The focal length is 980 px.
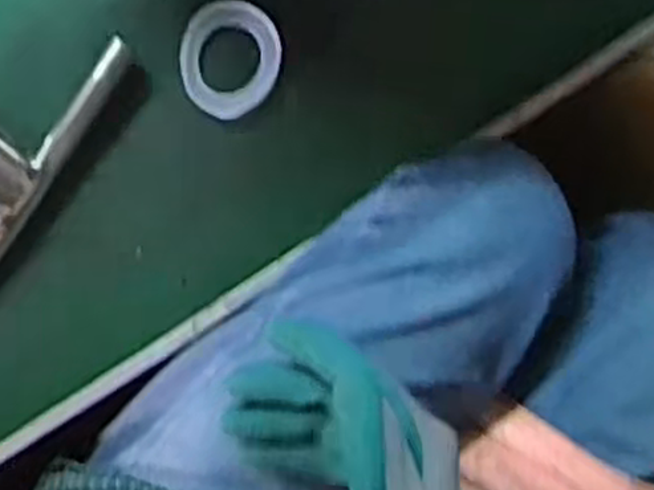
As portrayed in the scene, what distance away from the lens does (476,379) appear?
0.55 metres

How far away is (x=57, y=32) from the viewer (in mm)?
535

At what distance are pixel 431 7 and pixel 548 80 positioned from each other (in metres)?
0.09

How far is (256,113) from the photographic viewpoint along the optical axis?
1.816 ft

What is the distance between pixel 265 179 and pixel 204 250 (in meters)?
0.06

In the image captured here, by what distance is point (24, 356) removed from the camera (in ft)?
1.81

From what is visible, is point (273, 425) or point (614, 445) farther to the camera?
point (614, 445)

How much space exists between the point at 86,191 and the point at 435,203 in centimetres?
19.6

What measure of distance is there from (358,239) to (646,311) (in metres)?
0.17

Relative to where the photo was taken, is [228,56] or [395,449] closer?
[395,449]

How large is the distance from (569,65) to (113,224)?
0.920 ft

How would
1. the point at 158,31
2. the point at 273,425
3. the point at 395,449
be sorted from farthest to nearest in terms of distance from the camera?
the point at 158,31
the point at 273,425
the point at 395,449

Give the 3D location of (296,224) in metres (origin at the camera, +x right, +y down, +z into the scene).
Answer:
(-0.018, -0.012, 0.572)

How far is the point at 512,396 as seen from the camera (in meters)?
0.58

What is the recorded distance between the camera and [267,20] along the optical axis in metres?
0.55

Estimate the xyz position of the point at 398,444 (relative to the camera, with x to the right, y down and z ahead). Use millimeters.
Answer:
(31, 88, 435)

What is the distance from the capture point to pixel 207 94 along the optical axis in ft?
1.79

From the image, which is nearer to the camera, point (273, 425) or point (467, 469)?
point (273, 425)

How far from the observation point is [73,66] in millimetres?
534

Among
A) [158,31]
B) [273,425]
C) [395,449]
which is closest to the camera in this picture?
[395,449]

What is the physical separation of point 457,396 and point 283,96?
196mm

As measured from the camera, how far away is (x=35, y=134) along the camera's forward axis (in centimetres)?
52.8

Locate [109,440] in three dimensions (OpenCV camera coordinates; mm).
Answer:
(-132, 119, 583)
